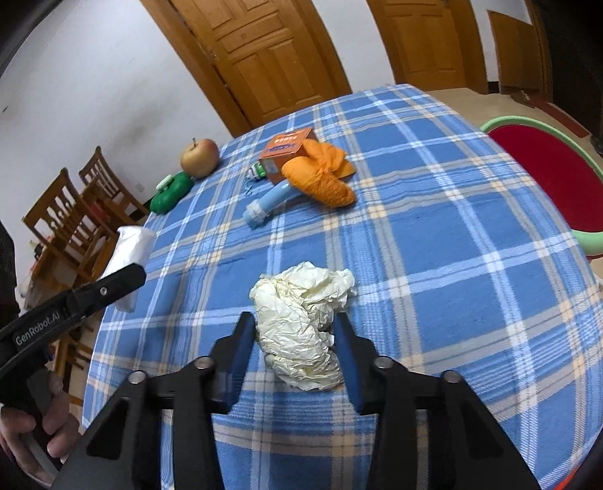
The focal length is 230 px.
In the real scene, point (237, 219) and point (424, 79) are separated by eighty-six inches, point to point.
Of point (424, 79) and point (114, 267), the one nearer the lens is point (114, 267).
Point (196, 249) lies at a distance from point (296, 164) of about six inches.
In the comparison between point (237, 219) and point (335, 107), the closer to the camera is point (237, 219).
In this image, the depth of point (296, 164) is roughly seven inches.
